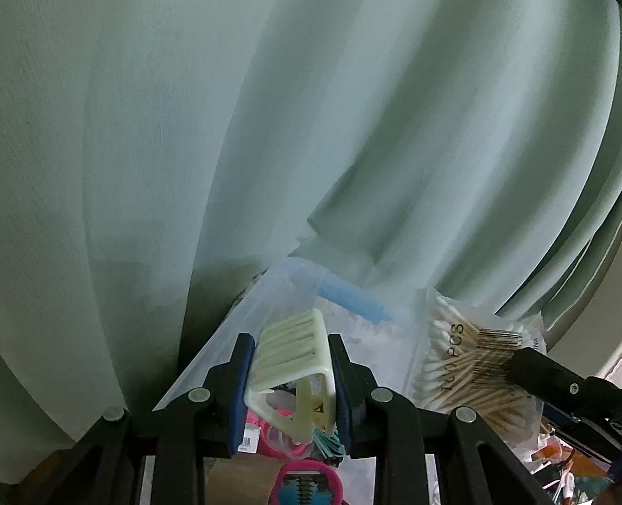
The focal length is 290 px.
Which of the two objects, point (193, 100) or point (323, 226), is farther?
point (323, 226)

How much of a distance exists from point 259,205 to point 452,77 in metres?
0.34

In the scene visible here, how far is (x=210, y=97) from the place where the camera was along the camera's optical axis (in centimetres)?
19.8

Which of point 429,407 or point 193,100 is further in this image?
point 193,100

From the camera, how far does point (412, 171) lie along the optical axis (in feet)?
1.26

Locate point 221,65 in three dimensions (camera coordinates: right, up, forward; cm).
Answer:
(-6.7, 15.2, 18.3)

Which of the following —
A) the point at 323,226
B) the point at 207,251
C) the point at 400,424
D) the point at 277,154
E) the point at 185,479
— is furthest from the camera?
the point at 323,226

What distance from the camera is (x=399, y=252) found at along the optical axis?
1.496 ft

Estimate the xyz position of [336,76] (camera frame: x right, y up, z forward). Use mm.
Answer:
(36, 221, 305)

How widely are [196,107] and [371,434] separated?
9.34 inches

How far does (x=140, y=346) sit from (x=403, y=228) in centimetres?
41.7

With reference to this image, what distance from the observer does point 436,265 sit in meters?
0.47

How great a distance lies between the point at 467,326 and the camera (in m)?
0.14

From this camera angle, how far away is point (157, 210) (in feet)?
0.74

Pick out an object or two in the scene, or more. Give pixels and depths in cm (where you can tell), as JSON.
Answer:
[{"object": "pale green curtain", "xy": [149, 136], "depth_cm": 17.5}, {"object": "pink round mirror", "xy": [309, 492]}, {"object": "clear plastic container", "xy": [241, 320]}]

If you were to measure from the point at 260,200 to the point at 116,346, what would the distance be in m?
0.28

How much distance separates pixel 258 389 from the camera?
8.4cm

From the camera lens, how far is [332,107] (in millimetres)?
336
